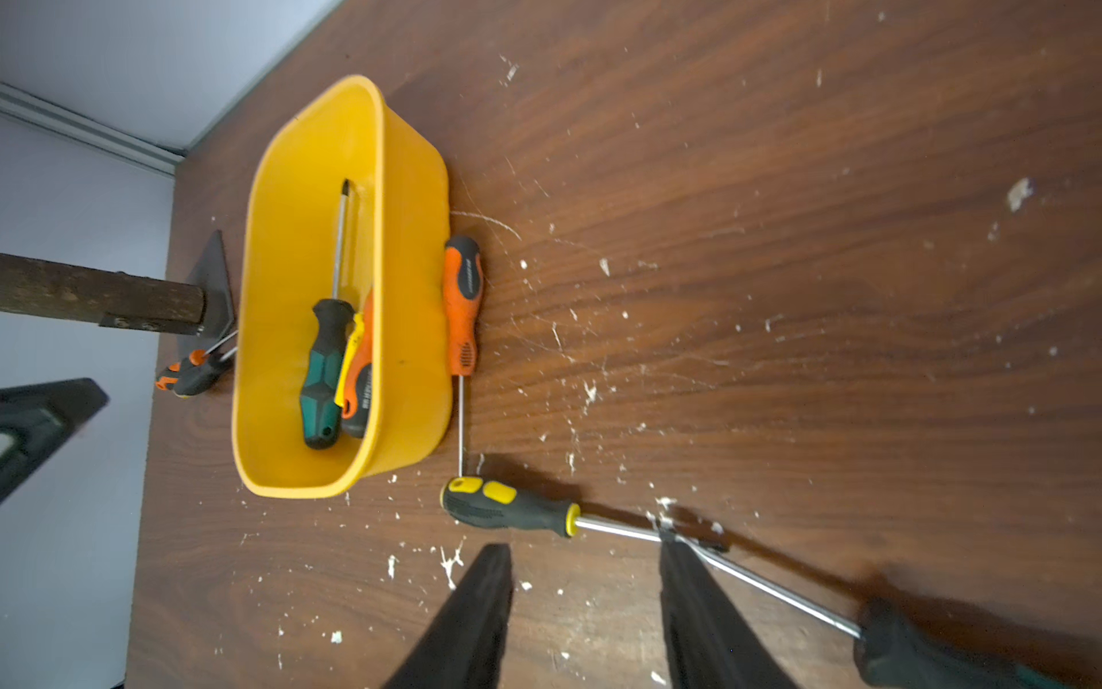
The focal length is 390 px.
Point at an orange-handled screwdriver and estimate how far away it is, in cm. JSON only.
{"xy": [465, 281], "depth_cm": 24.9}
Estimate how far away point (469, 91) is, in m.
0.302
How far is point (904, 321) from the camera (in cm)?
15.6
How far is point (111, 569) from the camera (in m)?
0.520
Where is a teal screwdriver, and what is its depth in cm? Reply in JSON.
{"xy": [334, 312], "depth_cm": 31.4}
